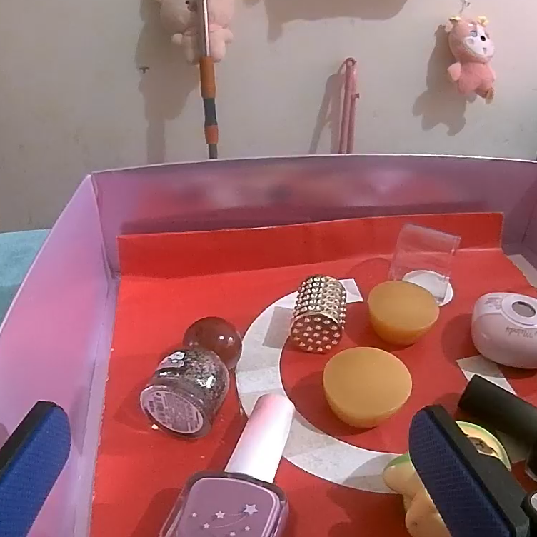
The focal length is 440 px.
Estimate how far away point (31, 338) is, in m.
0.14
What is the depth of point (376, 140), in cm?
118.2
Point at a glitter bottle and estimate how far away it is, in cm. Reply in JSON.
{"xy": [183, 390], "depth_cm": 16.0}
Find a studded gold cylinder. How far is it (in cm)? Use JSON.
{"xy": [318, 313], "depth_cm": 19.7}
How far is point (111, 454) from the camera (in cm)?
16.2
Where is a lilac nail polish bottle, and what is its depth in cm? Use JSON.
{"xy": [226, 515], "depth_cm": 12.1}
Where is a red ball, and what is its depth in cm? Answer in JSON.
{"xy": [213, 338], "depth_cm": 18.9}
